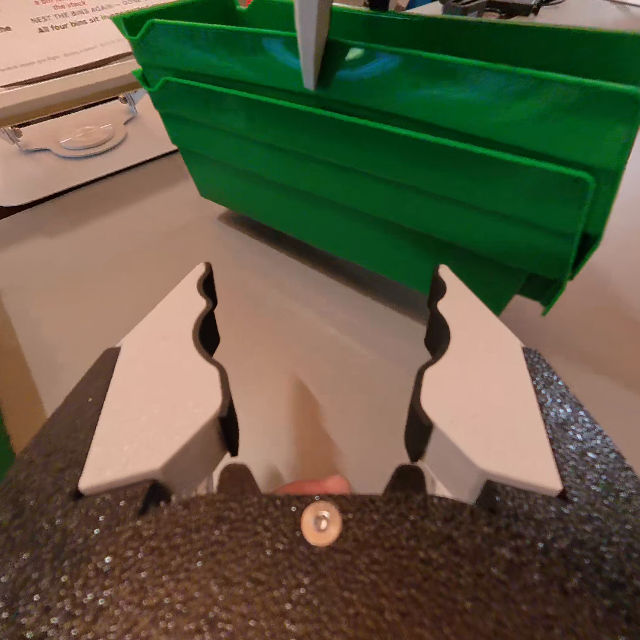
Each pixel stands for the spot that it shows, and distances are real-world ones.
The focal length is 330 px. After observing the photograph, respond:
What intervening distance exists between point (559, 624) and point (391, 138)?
0.160 meters

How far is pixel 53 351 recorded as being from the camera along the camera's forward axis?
0.248 meters

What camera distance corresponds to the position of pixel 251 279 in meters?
0.280

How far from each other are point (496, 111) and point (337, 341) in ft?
0.551

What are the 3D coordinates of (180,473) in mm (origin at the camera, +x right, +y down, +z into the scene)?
(-26, 29, 65)

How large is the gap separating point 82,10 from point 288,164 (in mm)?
237

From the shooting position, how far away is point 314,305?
26.5 cm

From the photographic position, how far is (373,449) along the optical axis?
0.683ft

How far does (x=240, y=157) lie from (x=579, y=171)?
19.0 centimetres

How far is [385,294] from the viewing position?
26.9cm

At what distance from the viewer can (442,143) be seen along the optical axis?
13.4 centimetres

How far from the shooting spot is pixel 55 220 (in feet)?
1.060

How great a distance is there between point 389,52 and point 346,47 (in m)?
0.022

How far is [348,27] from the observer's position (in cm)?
19.5

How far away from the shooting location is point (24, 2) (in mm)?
235

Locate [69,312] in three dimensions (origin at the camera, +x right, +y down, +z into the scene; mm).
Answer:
(-199, -8, 266)

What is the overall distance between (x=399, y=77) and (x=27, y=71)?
29.6 centimetres

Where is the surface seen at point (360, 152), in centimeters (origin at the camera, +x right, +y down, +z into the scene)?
(2.1, -8.6, 16.1)
